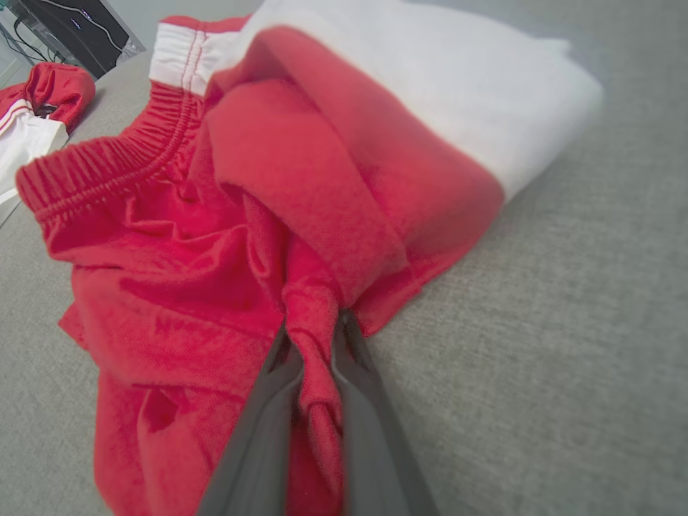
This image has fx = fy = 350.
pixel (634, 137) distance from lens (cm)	10.2
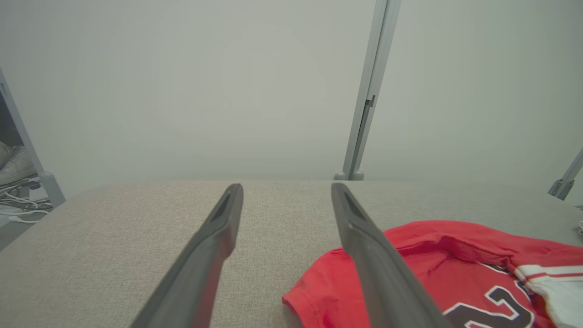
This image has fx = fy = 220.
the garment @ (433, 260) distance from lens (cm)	22.9
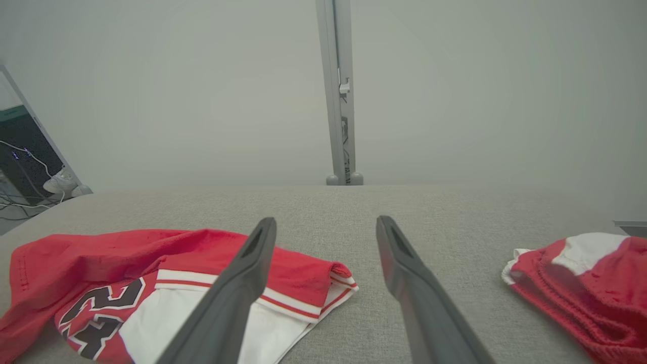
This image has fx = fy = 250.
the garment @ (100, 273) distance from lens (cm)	24.1
